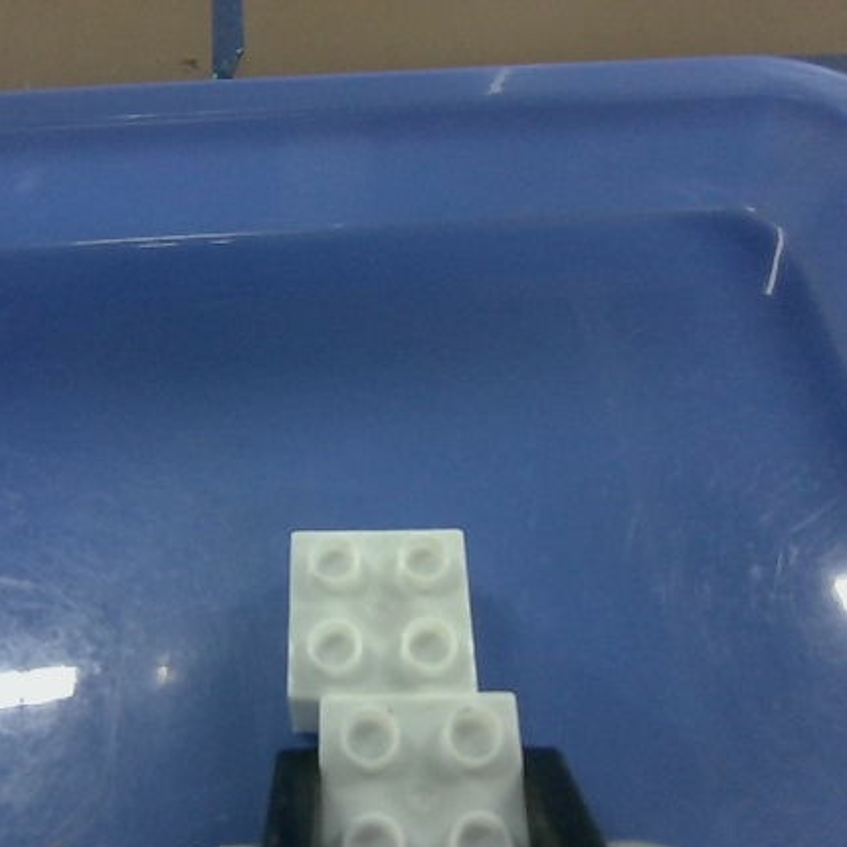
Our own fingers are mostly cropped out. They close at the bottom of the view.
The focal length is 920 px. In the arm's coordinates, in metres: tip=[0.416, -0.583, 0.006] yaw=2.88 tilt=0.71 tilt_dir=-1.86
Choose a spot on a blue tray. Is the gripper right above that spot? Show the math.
Blue tray: at (109, 396)
Spot straight below the gripper: (418, 806)
Error right in the image: about -0.066 m
Error up in the image: about 0.092 m
Image right, in the arm's axes = (cos(yaw), sin(yaw)) = (cos(2.88), sin(2.88)) = (-0.966, 0.259)
Image up, in the arm's axes = (-sin(yaw), cos(yaw)) = (-0.259, -0.966)
Move = error right * image right + error up * image up = -0.066 * (-0.966, 0.259) + 0.092 * (-0.259, -0.966) = (0.040, -0.106) m
Target = tip + move = (0.416, -0.583) + (0.040, -0.106) = (0.456, -0.689) m
Distance to move = sqrt(0.040^2 + (-0.106)^2) = 0.113 m
Lined up (within 0.02 m)? 0.113 >= 0.02, so no
